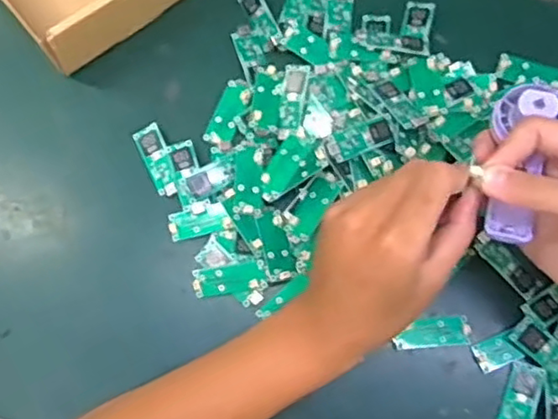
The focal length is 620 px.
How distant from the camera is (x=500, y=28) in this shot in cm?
46.4

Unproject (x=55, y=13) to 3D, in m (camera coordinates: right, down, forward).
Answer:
(-0.163, -0.143, 0.446)

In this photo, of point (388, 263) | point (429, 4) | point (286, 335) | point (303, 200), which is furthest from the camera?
point (429, 4)

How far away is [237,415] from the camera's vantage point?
1.121ft

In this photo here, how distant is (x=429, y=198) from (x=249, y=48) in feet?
0.66

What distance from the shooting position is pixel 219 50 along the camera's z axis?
449 millimetres

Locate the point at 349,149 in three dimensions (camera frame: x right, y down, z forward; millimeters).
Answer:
(46, -40, 414)

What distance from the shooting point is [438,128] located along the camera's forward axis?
1.395ft

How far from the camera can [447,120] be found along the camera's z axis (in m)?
0.43

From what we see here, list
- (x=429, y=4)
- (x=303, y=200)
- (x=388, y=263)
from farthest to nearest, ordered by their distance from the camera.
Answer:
(x=429, y=4) → (x=303, y=200) → (x=388, y=263)

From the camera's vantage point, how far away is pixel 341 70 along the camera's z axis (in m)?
0.44

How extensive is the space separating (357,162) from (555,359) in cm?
17.6

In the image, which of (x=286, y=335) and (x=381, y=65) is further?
(x=381, y=65)

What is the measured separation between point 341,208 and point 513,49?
21.9 cm

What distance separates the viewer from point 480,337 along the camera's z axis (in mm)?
409

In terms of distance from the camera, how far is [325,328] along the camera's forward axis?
1.129 feet

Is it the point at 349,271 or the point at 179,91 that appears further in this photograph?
the point at 179,91

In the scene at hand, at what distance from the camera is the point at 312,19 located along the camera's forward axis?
45.6 centimetres

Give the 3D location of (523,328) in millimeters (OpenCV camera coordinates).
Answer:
(154, 76, 402)

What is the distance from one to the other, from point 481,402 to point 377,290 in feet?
0.45

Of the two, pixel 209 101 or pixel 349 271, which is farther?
pixel 209 101

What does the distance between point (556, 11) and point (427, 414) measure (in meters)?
0.30

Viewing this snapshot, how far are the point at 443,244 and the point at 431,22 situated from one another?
196 millimetres
